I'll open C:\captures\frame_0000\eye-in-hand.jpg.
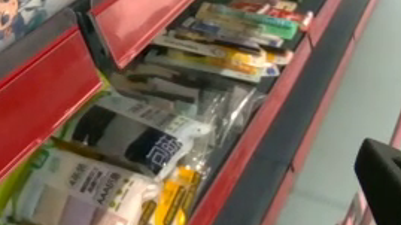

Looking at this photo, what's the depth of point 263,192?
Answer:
124.3 centimetres
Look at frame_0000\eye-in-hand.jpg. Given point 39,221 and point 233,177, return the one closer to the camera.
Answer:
point 39,221
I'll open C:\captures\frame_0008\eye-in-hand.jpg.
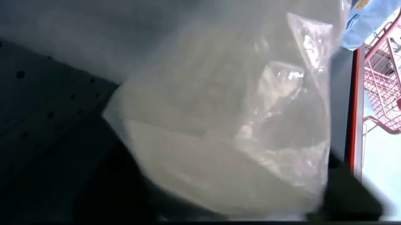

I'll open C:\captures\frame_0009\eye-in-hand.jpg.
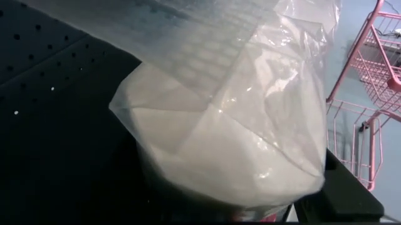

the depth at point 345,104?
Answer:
159.2 centimetres
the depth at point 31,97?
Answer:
25.8 centimetres
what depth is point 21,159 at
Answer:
22.3 centimetres
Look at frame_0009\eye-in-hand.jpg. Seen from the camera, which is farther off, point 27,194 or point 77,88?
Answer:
point 77,88
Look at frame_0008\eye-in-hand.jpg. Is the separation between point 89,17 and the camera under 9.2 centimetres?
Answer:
no
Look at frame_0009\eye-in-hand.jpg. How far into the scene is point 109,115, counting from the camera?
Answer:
27.5 centimetres
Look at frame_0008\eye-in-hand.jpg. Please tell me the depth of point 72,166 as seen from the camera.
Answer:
19.6 centimetres
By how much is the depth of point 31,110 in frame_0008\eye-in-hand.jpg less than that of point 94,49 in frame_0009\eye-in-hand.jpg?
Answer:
14.8 centimetres
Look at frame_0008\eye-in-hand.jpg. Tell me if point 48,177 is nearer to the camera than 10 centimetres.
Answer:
no
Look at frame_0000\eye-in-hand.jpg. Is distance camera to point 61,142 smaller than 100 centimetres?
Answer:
yes
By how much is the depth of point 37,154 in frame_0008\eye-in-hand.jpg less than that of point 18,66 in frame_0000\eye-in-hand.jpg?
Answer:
5.2 centimetres
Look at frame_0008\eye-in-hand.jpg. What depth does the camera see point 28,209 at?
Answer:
17.1 centimetres
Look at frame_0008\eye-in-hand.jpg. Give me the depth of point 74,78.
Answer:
19.1 centimetres
